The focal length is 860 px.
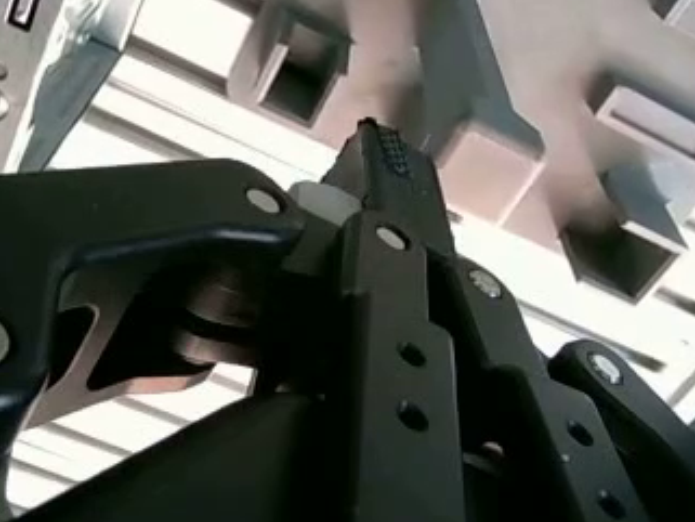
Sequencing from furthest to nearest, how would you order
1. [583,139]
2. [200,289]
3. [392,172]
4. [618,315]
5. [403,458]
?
[618,315]
[583,139]
[392,172]
[200,289]
[403,458]

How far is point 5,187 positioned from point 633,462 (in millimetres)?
84

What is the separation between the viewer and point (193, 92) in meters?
0.38

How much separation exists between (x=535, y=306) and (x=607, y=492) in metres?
0.36

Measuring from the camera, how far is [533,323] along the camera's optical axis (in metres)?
0.45

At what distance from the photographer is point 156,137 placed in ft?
1.29

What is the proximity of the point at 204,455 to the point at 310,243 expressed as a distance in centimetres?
4.8

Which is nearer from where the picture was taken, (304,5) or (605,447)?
(605,447)

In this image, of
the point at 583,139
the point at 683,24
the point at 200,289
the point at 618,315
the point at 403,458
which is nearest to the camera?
the point at 403,458

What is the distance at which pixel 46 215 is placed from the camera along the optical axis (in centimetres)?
9.4

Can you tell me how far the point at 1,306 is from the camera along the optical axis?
8.0 cm

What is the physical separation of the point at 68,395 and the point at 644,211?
0.32m

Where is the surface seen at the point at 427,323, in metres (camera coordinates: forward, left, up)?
(0.106, -0.010, -0.008)

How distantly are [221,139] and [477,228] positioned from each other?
0.13m

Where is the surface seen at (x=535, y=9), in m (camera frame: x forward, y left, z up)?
(0.350, -0.077, 0.103)

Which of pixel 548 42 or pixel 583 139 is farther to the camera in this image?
pixel 583 139

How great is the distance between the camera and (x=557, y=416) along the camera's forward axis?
99 mm

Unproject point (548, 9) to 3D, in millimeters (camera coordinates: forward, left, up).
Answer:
(350, -82, 103)

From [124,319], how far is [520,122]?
158mm

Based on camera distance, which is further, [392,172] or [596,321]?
[596,321]

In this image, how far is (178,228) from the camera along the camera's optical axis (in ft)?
0.34

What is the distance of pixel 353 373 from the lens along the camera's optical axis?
9.0 cm

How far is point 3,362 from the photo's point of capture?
75 millimetres
